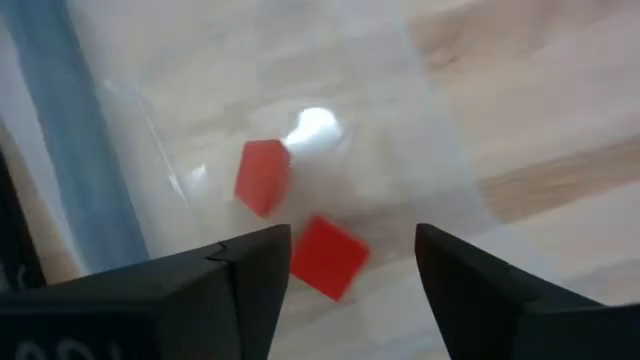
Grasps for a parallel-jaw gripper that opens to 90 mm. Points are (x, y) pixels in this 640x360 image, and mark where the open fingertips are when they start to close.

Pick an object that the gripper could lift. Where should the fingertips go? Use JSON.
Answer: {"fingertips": [[281, 222], [363, 275]]}

